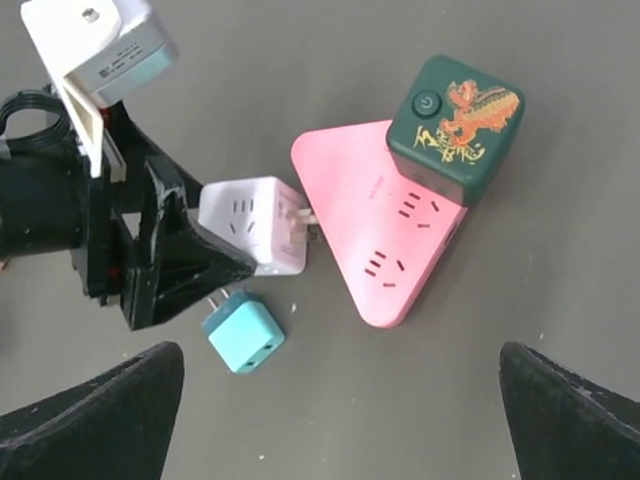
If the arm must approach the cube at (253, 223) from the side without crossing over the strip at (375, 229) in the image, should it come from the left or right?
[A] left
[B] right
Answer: [A]
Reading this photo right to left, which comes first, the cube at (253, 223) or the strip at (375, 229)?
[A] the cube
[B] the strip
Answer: [B]
